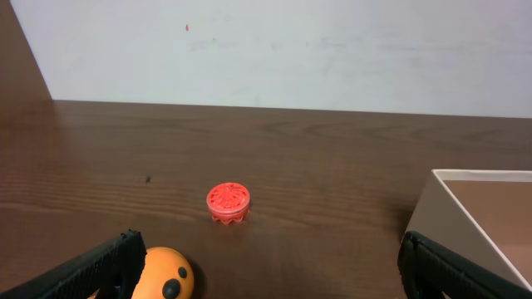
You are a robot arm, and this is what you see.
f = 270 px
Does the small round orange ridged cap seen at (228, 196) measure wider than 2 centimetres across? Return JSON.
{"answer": true}
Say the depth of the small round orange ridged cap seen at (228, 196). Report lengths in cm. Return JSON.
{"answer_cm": 32.6}
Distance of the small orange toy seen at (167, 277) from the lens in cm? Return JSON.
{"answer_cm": 19.6}
